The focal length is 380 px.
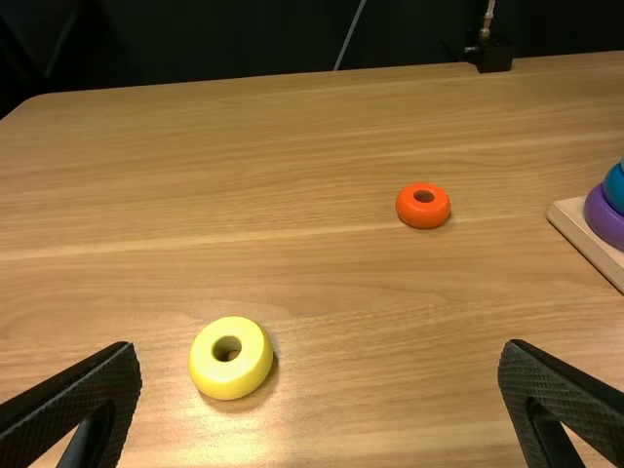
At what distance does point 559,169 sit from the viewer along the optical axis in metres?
0.36

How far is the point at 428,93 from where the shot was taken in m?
0.50

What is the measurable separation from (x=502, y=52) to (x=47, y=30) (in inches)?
26.19

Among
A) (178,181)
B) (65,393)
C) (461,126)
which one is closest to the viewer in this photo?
(65,393)

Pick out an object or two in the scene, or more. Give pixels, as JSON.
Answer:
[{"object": "yellow ring", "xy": [231, 358]}]

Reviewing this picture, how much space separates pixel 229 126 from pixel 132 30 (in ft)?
0.93

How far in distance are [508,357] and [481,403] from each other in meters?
0.15

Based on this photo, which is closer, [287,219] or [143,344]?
[143,344]

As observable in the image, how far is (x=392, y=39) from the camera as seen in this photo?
62.6cm

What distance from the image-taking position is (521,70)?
1.765ft

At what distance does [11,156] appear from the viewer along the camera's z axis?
437 mm

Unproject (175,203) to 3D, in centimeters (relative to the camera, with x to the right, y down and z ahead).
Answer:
(-12.9, -2.7, 35.3)

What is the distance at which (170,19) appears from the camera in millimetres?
577

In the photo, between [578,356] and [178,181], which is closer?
[578,356]

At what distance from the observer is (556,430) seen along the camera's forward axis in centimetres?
6.6

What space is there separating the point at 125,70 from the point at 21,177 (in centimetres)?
29.9

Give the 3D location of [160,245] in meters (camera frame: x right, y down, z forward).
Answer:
(-0.127, 0.011, 0.312)

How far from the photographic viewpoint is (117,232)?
0.33 meters
